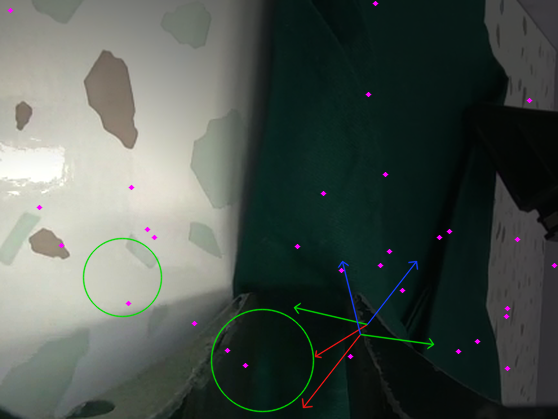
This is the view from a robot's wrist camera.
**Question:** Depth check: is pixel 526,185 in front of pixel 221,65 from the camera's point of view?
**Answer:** No

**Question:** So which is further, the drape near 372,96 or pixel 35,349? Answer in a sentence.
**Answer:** Of the drape near 372,96 and pixel 35,349, the one with the larger depth is the drape near 372,96.

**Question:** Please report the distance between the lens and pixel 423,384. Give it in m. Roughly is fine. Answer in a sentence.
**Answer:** The camera sees pixel 423,384 at a depth of 0.08m.

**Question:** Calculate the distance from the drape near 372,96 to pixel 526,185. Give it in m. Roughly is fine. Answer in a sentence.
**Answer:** The real-world distance between the drape near 372,96 and pixel 526,185 is approximately 0.15m.

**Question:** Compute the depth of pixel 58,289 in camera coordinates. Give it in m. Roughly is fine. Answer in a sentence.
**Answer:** The estimated depth of pixel 58,289 from the camera is 0.11m.

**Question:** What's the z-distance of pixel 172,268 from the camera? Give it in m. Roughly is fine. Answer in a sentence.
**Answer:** Pixel 172,268 lies at roughly 0.13m from the camera.

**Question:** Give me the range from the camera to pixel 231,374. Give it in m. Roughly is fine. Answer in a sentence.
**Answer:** From where the picture was taken, pixel 231,374 is about 0.10m away.

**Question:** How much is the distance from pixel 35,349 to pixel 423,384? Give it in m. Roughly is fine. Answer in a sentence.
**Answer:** The 3D distance between pixel 35,349 and pixel 423,384 comes to 0.08m.

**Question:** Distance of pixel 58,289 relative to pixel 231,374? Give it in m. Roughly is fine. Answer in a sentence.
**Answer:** The estimated distance from pixel 58,289 to pixel 231,374 is 0.04m.

